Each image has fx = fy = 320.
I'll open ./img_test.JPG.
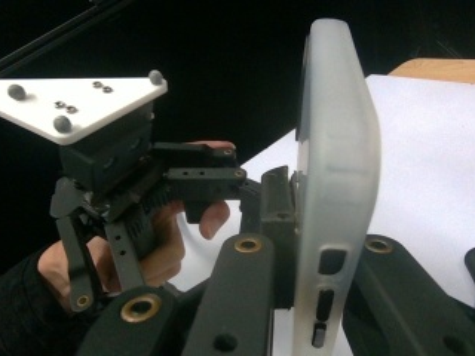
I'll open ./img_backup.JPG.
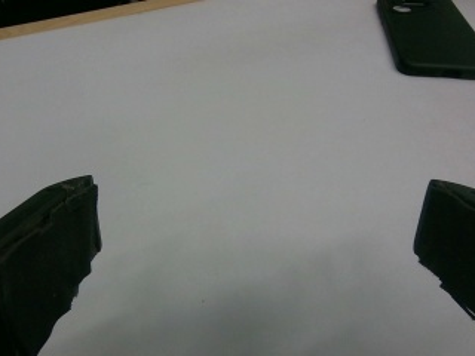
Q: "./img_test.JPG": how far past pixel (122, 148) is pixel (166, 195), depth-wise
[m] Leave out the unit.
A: 0.034
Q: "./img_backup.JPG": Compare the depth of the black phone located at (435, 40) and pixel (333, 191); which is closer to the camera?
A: pixel (333, 191)
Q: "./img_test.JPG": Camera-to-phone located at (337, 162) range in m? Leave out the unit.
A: 0.051
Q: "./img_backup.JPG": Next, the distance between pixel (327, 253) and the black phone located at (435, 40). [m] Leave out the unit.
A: 0.247
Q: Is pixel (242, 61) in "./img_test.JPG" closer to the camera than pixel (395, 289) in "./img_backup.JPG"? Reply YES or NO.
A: NO
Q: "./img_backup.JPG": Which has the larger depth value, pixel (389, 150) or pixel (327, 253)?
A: pixel (389, 150)
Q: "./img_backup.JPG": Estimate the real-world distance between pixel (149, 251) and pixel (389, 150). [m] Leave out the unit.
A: 0.162
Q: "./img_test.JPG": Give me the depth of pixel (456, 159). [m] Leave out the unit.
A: 0.328
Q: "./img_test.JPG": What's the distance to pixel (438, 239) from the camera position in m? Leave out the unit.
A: 0.270
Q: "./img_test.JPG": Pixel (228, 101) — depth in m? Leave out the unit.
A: 1.058
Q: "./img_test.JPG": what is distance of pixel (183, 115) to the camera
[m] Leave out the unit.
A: 1.008
